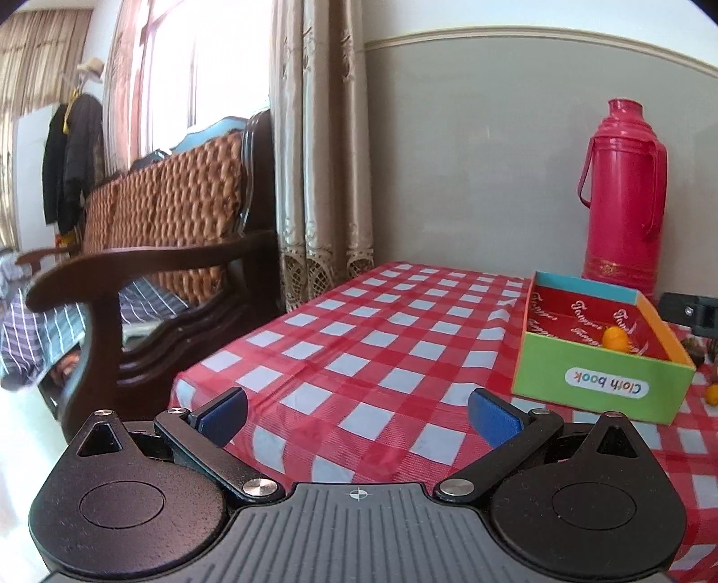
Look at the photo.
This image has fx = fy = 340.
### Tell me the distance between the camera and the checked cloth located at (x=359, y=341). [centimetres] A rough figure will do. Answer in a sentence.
By my estimate, the checked cloth located at (x=359, y=341) is 36 centimeters from the camera.

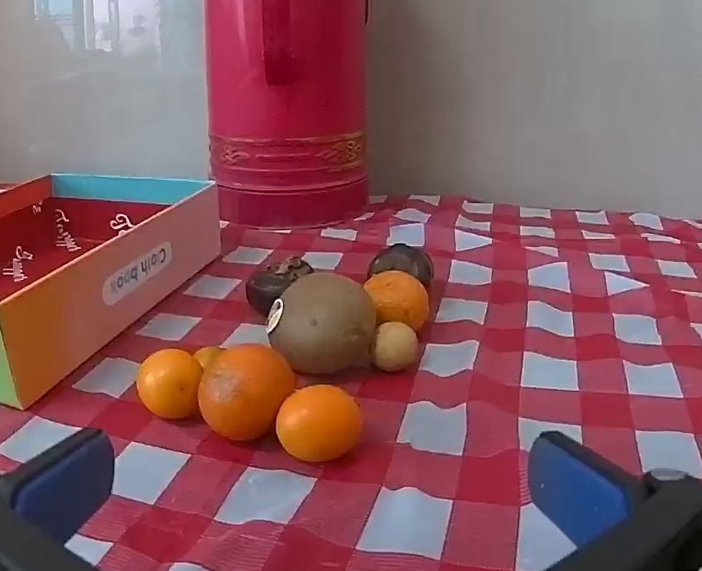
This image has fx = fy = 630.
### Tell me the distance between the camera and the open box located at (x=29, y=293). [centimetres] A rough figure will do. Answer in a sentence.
By my estimate, the open box located at (x=29, y=293) is 27 centimeters from the camera.

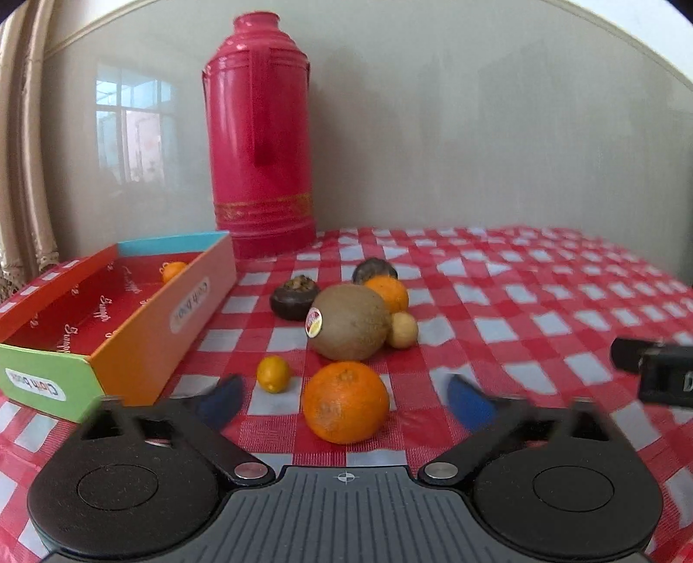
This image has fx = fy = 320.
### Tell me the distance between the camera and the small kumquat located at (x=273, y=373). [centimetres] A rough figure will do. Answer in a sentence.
By my estimate, the small kumquat located at (x=273, y=373) is 18 centimeters from the camera.

